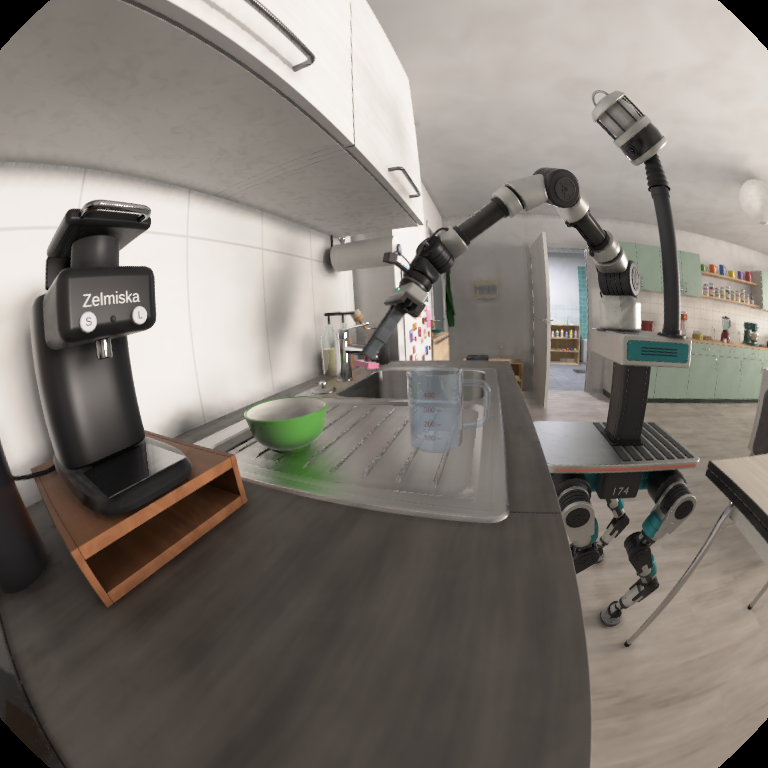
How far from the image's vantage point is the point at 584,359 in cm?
570.2

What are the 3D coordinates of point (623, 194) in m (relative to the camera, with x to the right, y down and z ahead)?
(2.632, -2.083, 2.178)

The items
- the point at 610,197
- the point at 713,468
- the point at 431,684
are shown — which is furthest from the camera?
the point at 610,197

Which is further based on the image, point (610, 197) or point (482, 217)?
point (610, 197)

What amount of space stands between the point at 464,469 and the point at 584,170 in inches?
123.76

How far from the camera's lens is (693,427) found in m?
2.07

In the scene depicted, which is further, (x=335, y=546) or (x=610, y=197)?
(x=610, y=197)

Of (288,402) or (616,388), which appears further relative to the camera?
(616,388)

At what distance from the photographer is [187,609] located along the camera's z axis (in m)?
0.15

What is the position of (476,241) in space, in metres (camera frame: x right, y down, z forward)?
(1.272, -1.959, 3.779)

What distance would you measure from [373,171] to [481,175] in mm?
2637

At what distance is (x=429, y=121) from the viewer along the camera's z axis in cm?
155.4

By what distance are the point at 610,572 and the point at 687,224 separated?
15.109 ft

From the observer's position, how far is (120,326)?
18.3 centimetres

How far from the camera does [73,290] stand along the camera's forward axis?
13.6 cm

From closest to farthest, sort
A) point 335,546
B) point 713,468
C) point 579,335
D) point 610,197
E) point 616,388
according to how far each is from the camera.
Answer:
point 335,546
point 713,468
point 616,388
point 610,197
point 579,335

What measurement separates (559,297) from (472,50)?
6.16m

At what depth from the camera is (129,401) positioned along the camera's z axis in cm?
25.9

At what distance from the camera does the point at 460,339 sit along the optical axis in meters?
4.18

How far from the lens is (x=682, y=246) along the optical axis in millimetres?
2649

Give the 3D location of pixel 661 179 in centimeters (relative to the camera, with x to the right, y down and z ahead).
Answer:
(72.4, -53.4, 43.2)

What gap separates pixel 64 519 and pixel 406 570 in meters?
0.30

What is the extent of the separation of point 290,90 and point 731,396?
558.4cm
